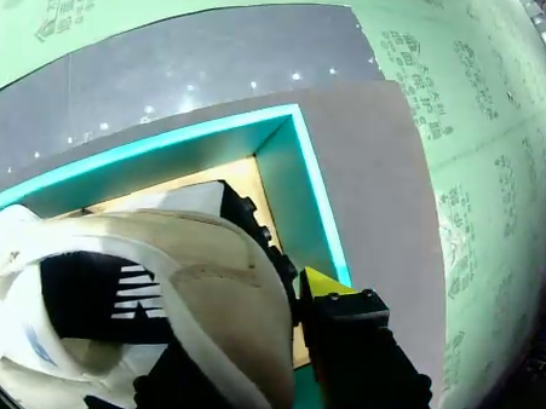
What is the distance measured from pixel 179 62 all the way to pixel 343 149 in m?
1.000

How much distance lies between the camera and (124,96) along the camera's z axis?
906mm

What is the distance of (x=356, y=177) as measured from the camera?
0.323 m

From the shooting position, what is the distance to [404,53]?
1.322 meters

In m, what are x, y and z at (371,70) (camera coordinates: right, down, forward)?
(0.561, -0.753, 1.245)

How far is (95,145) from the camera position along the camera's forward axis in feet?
0.799

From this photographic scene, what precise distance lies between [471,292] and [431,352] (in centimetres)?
172.8

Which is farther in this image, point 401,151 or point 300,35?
point 300,35

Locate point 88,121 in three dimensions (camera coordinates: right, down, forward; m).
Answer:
(-0.809, -0.334, 0.867)

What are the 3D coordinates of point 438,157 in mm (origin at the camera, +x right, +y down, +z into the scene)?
(1053, -271, 1368)

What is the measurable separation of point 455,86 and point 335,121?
6.243ft

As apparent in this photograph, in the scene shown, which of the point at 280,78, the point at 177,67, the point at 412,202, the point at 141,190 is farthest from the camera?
the point at 280,78

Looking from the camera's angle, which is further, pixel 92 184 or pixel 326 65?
pixel 326 65

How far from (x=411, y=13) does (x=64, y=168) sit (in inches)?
88.43

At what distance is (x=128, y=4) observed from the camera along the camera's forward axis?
2.948 feet

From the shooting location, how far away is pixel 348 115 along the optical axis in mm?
319

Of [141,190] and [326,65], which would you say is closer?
[141,190]

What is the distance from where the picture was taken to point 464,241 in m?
1.440

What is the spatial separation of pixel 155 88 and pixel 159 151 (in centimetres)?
102.3

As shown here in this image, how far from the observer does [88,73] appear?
84.7cm

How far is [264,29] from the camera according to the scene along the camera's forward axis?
1076 millimetres

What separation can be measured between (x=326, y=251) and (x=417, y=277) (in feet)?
0.922

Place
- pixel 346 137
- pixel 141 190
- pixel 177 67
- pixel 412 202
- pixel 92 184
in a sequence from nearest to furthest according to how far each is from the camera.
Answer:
pixel 92 184 < pixel 141 190 < pixel 346 137 < pixel 412 202 < pixel 177 67
